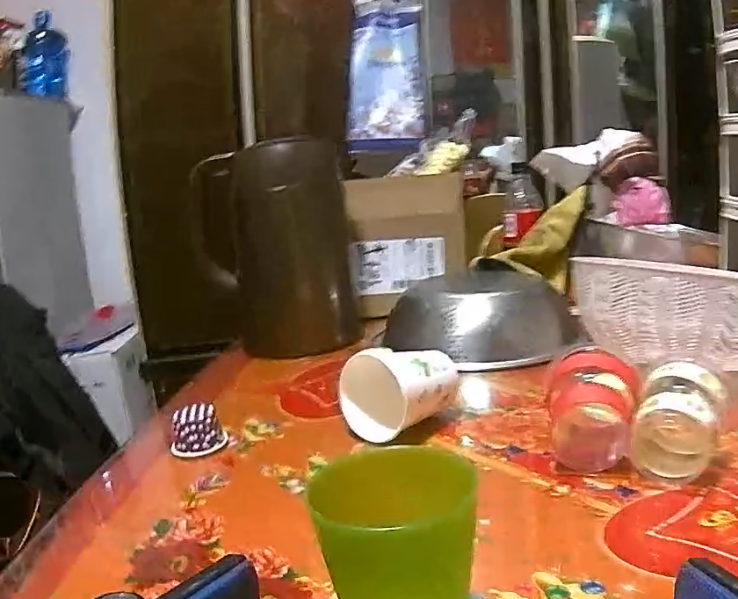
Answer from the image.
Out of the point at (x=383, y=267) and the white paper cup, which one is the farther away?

The point at (x=383, y=267)

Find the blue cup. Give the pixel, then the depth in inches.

Not in view

